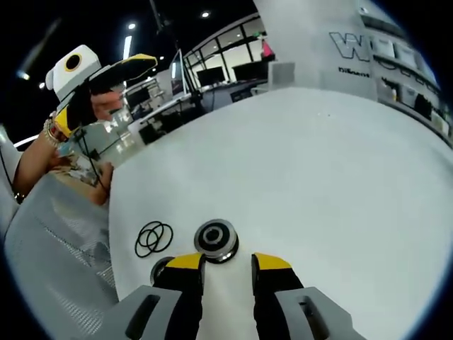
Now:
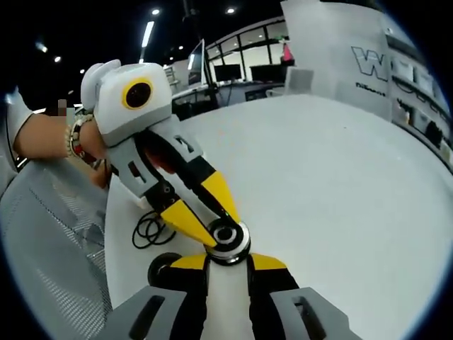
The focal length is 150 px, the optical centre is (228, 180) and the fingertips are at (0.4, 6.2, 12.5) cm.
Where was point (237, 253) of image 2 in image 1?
[227, 251]
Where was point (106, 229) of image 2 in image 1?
[111, 244]
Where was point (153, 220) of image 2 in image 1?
[151, 230]
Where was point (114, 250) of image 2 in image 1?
[119, 262]
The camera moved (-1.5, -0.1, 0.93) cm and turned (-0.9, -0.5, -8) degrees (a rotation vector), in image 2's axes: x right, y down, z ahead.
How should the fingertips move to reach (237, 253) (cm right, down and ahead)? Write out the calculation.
Same point in image 1: (227, 251)
Lens distortion: too large to triangulate
Depth ≈ 10.9 cm
Right of the camera ≈ 0.7 cm
Down from the camera ≈ 5.8 cm
Offset = (right, down, depth) − fingertips = (0.7, 5.8, 10.9) − (0.4, 6.2, 12.5) = (0.3, -0.4, -1.6) cm
Between the fingers? yes
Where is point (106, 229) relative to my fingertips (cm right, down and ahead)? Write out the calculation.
Same point in image 1: (111, 244)
Lens distortion: too large to triangulate
Depth ≈ 16.2 cm
Right of the camera ≈ -18.5 cm
Down from the camera ≈ 7.5 cm
Offset = (right, down, depth) − fingertips = (-18.5, 7.5, 16.2) − (0.4, 6.2, 12.5) = (-18.9, 1.3, 3.7) cm
Between the fingers? no
